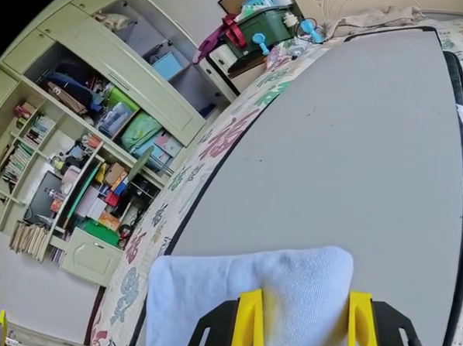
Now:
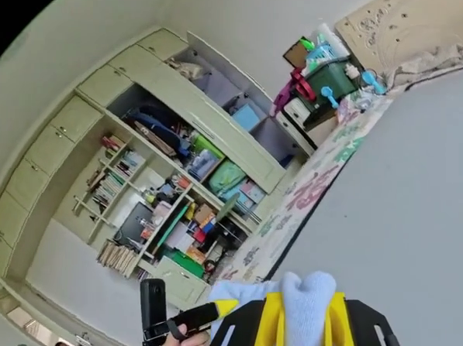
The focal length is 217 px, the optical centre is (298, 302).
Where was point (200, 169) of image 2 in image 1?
[112, 124]
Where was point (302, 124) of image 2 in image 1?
[226, 70]
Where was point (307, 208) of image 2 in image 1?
[220, 155]
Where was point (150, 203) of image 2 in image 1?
[59, 171]
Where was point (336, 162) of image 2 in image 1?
[257, 106]
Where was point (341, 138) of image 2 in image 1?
[266, 83]
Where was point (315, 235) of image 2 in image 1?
[226, 184]
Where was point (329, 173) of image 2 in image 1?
[248, 118]
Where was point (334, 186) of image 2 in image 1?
[251, 131]
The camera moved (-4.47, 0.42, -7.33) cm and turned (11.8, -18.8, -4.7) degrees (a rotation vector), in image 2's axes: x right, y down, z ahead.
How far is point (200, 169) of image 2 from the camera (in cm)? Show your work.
Same point in image 1: (112, 124)
Lens distortion: too large to triangulate
Depth ~ 323.1 cm
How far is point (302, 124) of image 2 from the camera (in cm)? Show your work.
Same point in image 1: (226, 70)
Lens distortion: too large to triangulate
Depth ~ 262.9 cm
